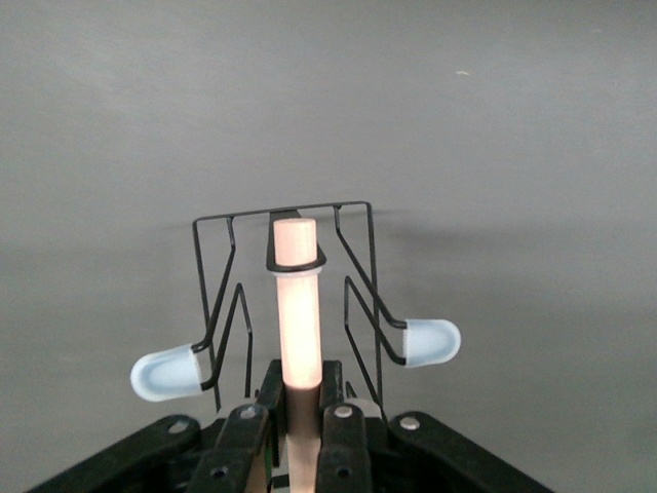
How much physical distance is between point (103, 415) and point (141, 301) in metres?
0.147

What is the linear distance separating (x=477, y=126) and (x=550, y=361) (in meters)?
0.282

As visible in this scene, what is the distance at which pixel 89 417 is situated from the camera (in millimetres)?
440

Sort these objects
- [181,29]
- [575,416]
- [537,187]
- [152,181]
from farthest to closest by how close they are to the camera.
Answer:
[575,416], [537,187], [152,181], [181,29]

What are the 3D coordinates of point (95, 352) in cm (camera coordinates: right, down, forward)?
(-25.2, 10.9, 42.1)

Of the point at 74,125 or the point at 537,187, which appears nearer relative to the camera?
the point at 74,125

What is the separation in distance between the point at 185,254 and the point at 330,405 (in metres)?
0.315

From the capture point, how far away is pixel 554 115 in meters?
0.388

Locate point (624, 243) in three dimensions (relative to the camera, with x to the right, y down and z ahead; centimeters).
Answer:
(31.8, -0.8, 42.7)

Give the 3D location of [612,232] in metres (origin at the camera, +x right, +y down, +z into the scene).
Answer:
(0.301, -0.020, 0.423)

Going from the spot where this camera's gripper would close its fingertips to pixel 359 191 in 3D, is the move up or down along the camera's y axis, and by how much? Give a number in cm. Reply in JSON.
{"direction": "up", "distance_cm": 12.1}

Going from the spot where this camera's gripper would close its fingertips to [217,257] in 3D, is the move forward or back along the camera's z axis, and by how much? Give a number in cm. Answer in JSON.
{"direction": "forward", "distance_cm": 23.9}

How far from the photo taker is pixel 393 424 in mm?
111

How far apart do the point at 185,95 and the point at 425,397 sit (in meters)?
0.409

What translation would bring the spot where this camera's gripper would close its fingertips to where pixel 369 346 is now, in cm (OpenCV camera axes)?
(5.2, 4.4, 27.6)

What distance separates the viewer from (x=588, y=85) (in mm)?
383

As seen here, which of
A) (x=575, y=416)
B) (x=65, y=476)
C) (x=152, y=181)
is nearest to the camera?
(x=65, y=476)

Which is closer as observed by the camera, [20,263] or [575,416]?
[20,263]

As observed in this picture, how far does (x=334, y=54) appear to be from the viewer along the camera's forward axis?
0.363 m

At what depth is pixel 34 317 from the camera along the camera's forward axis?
0.407 m

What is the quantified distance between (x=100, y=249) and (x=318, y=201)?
22.3 cm

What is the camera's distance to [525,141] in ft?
1.290

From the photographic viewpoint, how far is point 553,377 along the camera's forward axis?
0.465 meters

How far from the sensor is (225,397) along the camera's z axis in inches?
17.55

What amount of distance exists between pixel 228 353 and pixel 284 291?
1.088ft

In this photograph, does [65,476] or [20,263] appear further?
[20,263]

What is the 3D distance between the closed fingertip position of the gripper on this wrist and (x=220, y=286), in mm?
269
